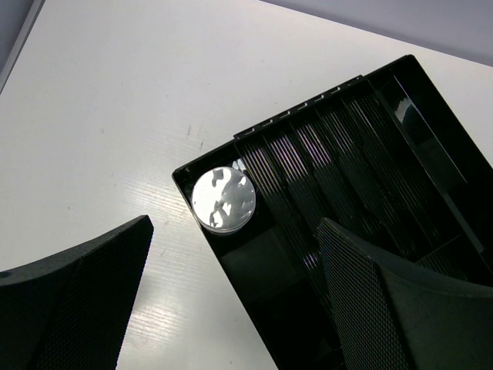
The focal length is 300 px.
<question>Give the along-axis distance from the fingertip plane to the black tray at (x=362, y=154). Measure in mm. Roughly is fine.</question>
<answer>The black tray at (x=362, y=154) is 235 mm ahead.</answer>
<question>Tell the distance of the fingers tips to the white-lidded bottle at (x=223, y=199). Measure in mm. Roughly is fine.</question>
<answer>roughly 118 mm</answer>
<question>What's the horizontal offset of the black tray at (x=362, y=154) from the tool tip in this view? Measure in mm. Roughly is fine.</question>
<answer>Should be 173 mm to the right.</answer>
